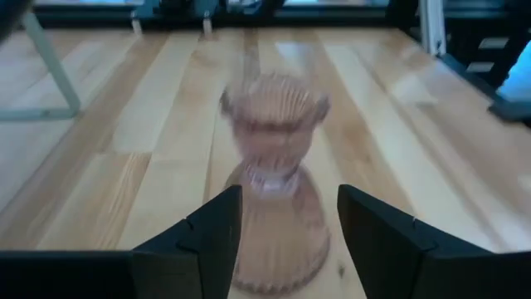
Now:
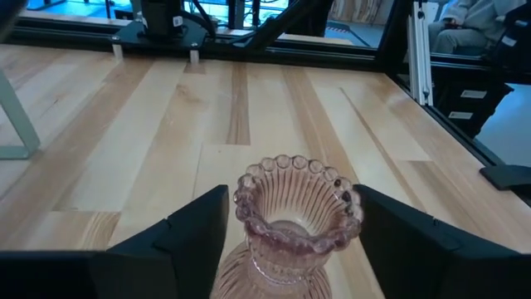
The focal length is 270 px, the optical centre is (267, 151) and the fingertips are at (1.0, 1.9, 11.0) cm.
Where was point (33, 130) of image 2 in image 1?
[75, 93]
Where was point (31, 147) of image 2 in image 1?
[75, 108]
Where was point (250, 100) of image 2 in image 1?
[261, 60]
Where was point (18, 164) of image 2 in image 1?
[65, 122]
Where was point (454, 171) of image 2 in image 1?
[462, 110]
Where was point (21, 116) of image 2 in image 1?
[65, 80]
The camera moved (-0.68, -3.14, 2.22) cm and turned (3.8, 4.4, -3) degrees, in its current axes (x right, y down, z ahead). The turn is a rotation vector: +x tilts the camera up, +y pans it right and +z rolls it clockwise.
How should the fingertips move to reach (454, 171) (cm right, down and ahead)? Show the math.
Same point in image 1: (462, 110)
Lens distortion: small
With the camera's turn undone = (462, 110) rotated by (-3.8, -4.4, 3) degrees = (432, 139)
Shift in y = 139 − 171 = -32 px
Pixels from centre = 139 − 151 = -12 px
Depth = (focal length × move down − pixels from centre × move ahead) / shift = (270 × (-3.14) − (-12) × 2.22) / (-32) = (-847.8 − (-26.64)) / (-32) = -821.16 / (-32) = 25.7 cm
Right of the camera ≈ 18.0 cm
Down from the camera ≈ 1.9 cm
From the fingertips = (right, down, depth) − fingertips = (18.0, 1.9, 25.7) − (1.0, 1.9, 11.0) = (17.0, 0.0, 14.7) cm
Between the fingers? no
